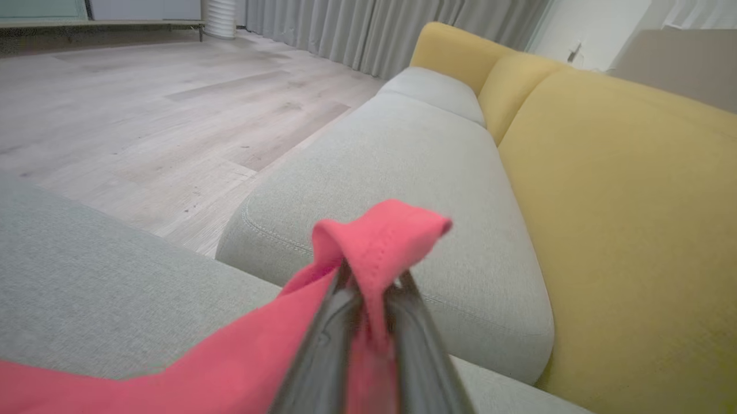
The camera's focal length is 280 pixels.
pixel <60, 209> or pixel <406, 181> in front ... pixel <60, 209>
dist pixel <406, 181> to pixel <163, 181> ... 83.9 centimeters
closer to camera (pixel <132, 271> vs pixel <221, 220>) ... pixel <132, 271>
